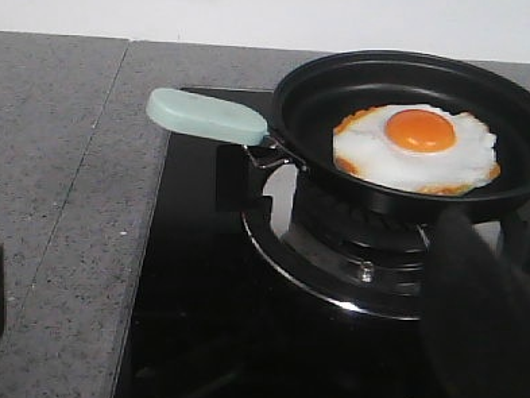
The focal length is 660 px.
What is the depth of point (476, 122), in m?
0.409
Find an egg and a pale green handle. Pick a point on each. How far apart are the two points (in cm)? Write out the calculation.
Egg: pixel (409, 147), depth ~ 37.9 cm
Pale green handle: pixel (181, 111), depth ~ 32.1 cm
Gap across the image ~ 12.8 cm
Depth gap = 37.9 - 32.1 = 5.8 cm
Straight-line distance = sqrt(gap across the image**2 + depth gap**2) = sqrt(12.8**2 + 5.8**2) = 14.1 cm
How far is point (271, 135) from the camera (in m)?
0.363
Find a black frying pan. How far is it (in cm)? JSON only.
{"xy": [331, 87], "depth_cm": 45.2}
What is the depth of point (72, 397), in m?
0.321
